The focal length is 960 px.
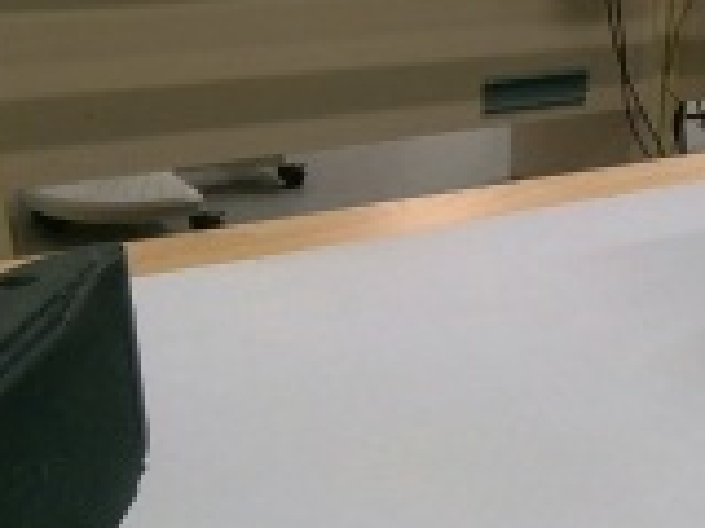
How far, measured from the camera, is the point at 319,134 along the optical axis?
5.217 ft

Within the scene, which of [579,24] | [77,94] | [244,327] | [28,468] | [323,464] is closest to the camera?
[28,468]

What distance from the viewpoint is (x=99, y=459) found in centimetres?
8.4

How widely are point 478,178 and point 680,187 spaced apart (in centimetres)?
180.3

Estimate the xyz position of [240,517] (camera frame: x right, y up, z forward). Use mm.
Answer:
(-32, -76, 298)

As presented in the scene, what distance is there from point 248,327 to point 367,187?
6.233ft

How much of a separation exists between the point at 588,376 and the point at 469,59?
1311 mm

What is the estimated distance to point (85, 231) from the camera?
2.08 m

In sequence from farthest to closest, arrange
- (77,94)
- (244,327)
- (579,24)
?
1. (579,24)
2. (77,94)
3. (244,327)

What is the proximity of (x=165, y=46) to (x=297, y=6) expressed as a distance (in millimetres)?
206

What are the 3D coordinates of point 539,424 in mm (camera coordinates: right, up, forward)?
(66, -56, 331)

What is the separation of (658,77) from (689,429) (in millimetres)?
1526

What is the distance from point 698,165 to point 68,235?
5.505ft

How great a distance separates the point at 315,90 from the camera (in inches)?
61.14

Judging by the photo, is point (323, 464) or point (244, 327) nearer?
point (323, 464)

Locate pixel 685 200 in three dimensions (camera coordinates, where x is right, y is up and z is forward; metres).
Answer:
(0.189, 0.036, 0.521)

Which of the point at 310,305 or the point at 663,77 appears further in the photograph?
the point at 663,77

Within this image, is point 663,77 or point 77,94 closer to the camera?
point 77,94

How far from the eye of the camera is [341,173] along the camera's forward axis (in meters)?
2.39

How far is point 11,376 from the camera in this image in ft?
0.24

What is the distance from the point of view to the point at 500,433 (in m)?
0.33

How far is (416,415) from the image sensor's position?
1.123 ft

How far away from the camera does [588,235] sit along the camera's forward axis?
484 millimetres
